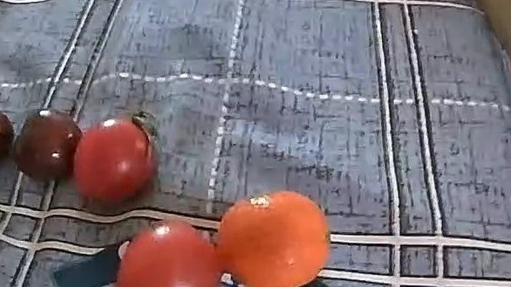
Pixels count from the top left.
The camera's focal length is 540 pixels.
is a 50 millimetres opening between the fingers wide enough for the tomato located at <115, 160>? (yes/no)
Answer:
yes
Does the orange located at <275, 243> appear to the left or to the right of the tomato located at <115, 160> in the frame?
Answer:
right
Relative to the photo, should the orange located at <275, 243> be pushed down or up so it arrives at the tomato located at <115, 160>?
Answer:
up
